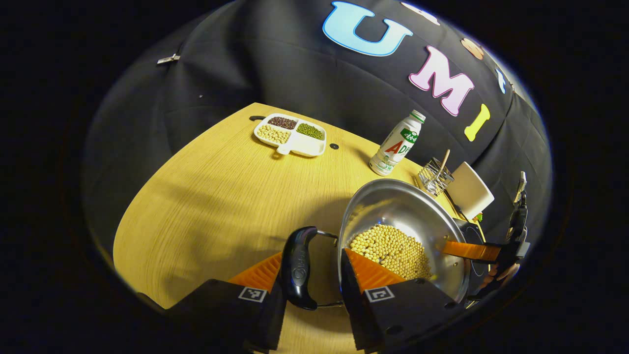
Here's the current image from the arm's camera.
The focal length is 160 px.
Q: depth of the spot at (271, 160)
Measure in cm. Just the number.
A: 27.8
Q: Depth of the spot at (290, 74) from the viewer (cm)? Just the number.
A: 41.1
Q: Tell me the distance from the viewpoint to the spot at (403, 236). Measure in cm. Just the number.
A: 22.6
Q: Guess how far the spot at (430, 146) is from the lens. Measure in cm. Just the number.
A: 54.5
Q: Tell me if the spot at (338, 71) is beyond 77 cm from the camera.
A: No.
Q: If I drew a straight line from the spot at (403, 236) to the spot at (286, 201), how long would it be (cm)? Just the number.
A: 21.0
